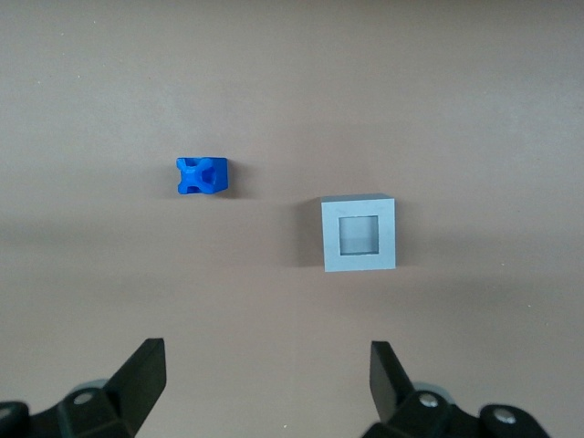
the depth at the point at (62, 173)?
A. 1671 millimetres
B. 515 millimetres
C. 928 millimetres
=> B. 515 millimetres
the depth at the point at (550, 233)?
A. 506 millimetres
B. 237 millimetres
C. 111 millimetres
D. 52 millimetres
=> A. 506 millimetres
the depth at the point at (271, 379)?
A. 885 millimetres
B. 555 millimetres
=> B. 555 millimetres
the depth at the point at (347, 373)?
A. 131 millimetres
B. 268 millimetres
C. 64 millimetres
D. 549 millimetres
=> D. 549 millimetres
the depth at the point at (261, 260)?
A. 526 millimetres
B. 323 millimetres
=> A. 526 millimetres
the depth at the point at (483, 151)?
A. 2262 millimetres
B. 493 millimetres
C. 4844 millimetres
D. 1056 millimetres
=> B. 493 millimetres
